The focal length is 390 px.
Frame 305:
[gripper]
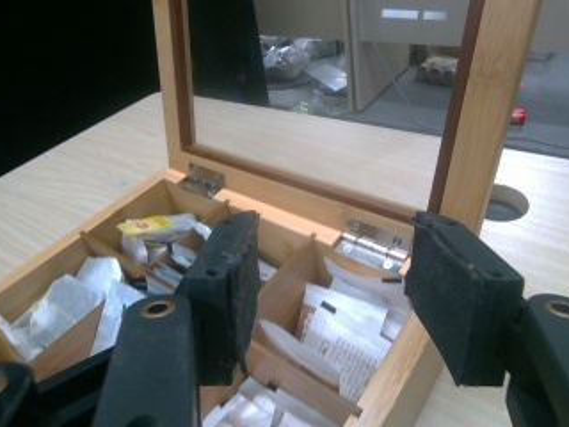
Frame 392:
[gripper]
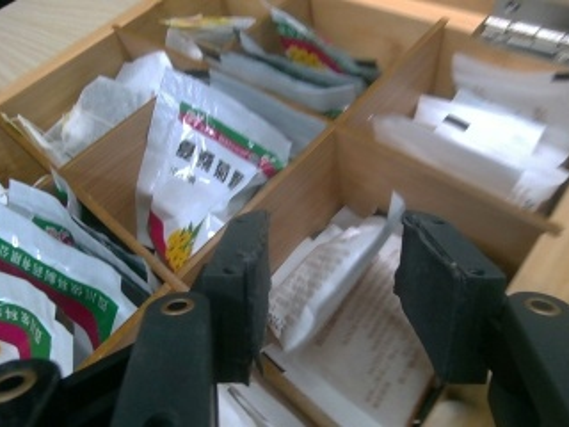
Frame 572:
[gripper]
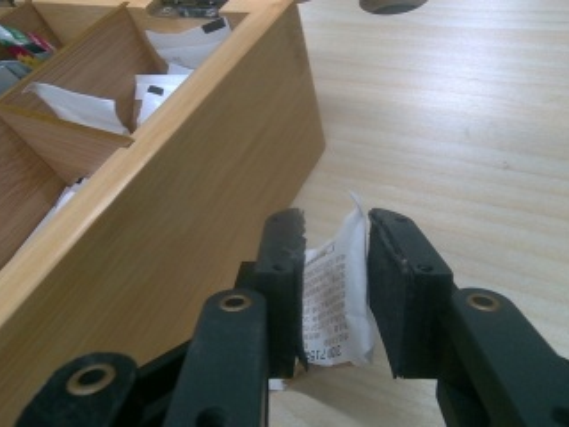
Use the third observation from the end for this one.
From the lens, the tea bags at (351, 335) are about 197 millimeters away.
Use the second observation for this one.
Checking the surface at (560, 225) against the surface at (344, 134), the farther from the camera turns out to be the surface at (344, 134).
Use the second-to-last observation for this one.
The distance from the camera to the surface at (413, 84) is 153 millimeters.
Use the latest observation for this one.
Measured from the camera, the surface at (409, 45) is 234 millimeters away.
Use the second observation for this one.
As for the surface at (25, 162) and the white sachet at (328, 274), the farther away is the surface at (25, 162).
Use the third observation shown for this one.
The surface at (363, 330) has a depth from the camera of 94 millimeters.
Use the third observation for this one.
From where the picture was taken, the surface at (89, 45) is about 158 millimeters away.
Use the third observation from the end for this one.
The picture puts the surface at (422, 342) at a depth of 158 millimeters.
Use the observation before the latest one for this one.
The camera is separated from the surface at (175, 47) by 204 millimeters.
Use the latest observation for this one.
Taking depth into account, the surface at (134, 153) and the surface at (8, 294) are 43 millimeters apart.
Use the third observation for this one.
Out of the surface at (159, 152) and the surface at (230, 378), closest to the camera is the surface at (230, 378).
